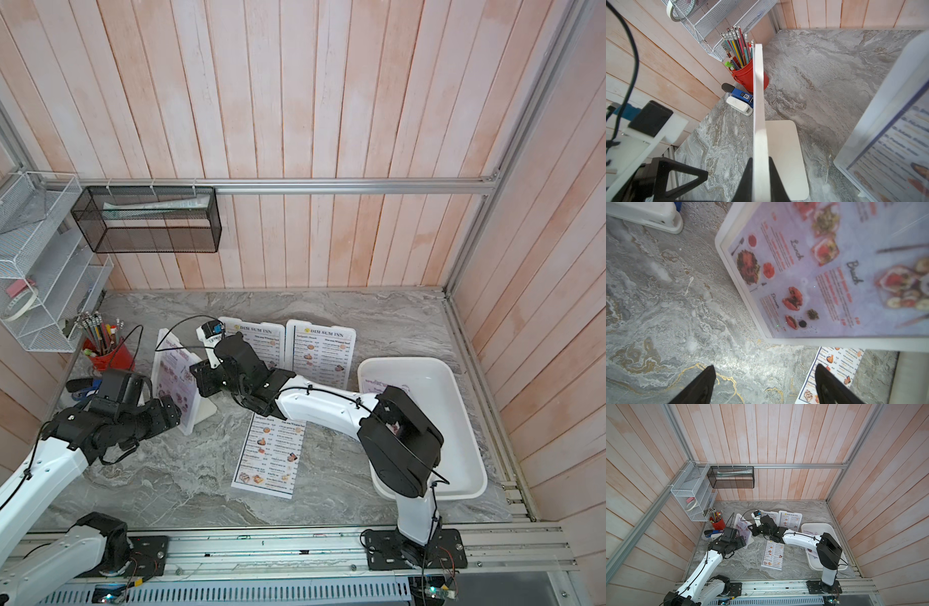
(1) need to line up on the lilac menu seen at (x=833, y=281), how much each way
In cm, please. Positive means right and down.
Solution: +5.4, -6.4
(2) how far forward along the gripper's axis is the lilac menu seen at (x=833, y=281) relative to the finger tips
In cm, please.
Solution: 2.6
